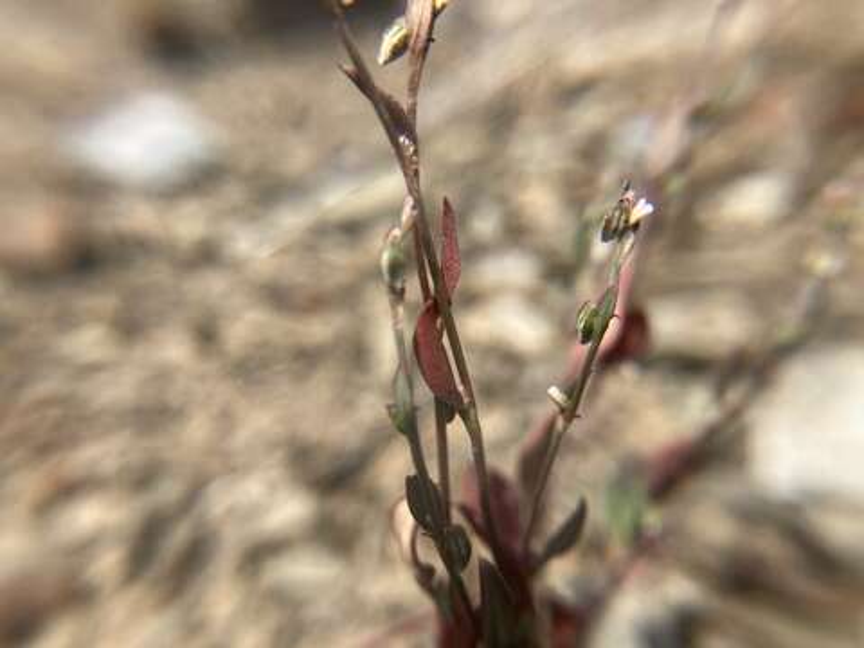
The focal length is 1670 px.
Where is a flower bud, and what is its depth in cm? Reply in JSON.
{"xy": [393, 261], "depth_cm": 11.2}
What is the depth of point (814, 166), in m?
0.207
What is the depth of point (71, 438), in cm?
18.5
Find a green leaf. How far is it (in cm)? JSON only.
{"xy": [627, 508], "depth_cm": 15.3}
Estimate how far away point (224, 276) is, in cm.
22.1
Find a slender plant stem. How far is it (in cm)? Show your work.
Position in the image: (422, 463)
Edges: (389, 301), (472, 621)
Span in the image = √((472 - 389)² + (621 - 301)²) = 331 px
Physical span ≈ 2.3 cm
Depth = focal length × physical span / span in the image = 1670 × 2.3 / 331 = 11.6 cm
